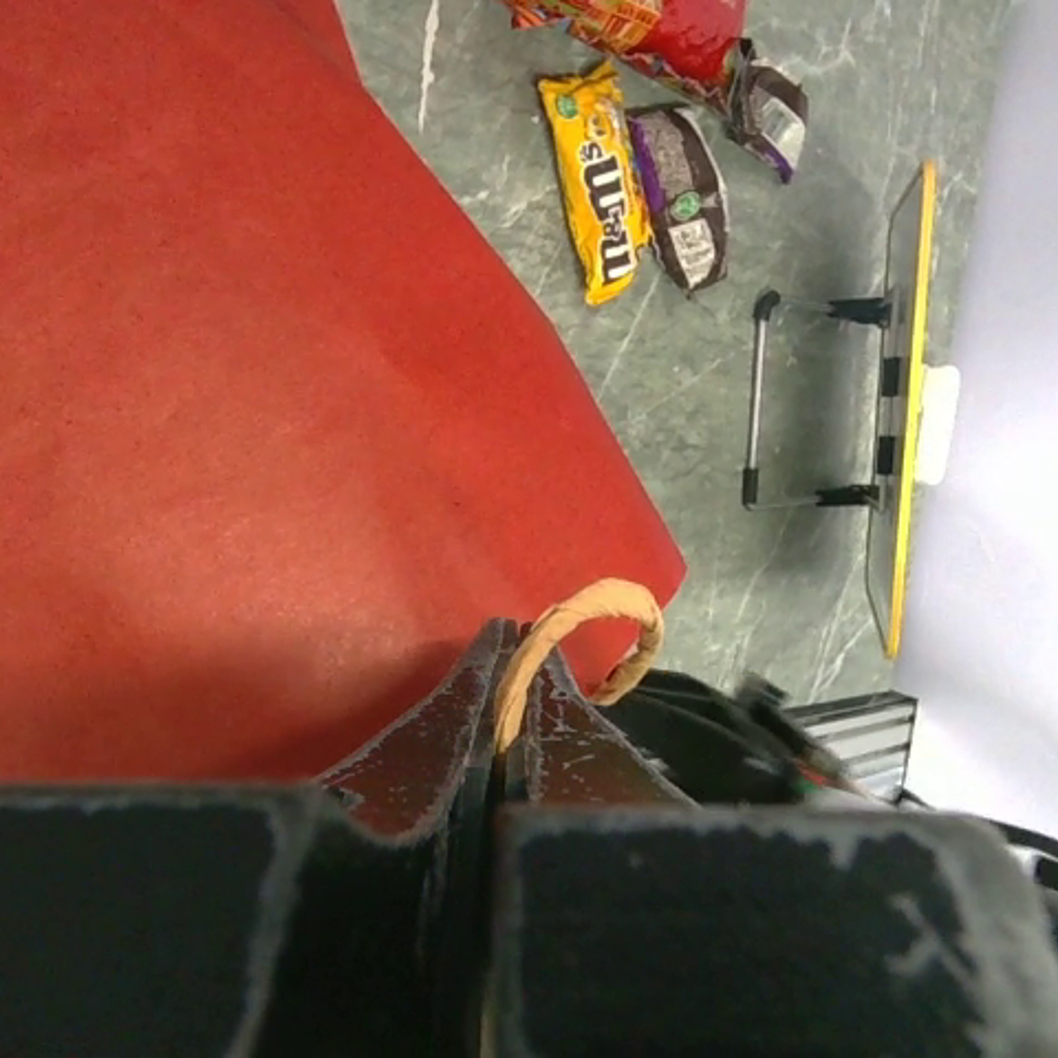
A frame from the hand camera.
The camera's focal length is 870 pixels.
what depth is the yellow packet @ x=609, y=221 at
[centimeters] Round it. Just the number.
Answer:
47
